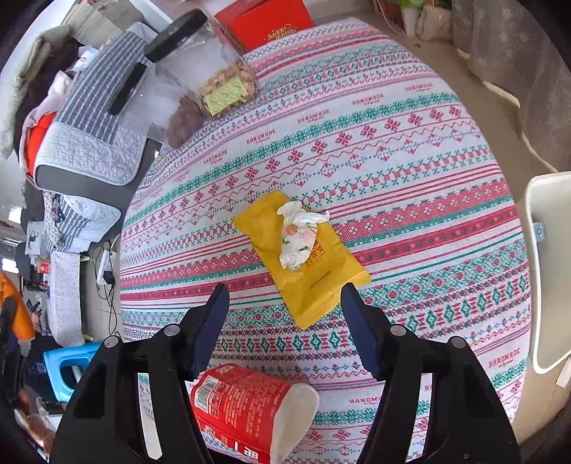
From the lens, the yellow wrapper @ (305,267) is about 0.20 metres away.
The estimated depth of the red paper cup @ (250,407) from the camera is 0.12 metres.
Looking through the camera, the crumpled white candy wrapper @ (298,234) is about 0.18 metres away.
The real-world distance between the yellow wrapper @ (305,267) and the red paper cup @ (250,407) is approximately 0.13 metres.
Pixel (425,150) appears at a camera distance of 0.17 metres.
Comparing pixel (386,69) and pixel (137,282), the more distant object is pixel (137,282).
